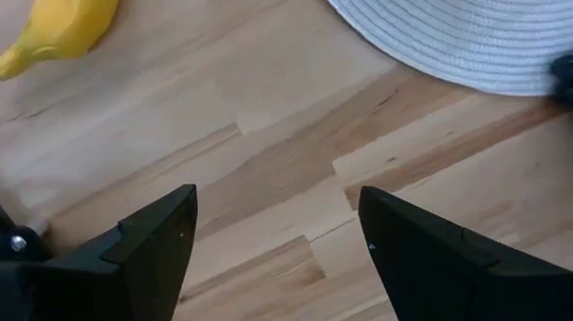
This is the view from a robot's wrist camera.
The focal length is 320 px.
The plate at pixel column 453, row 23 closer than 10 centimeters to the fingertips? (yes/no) No
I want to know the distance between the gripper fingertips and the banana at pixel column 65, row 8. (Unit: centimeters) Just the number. 15.4
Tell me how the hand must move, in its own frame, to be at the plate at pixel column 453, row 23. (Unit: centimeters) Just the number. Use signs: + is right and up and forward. 12.1, 5.9, 13.1
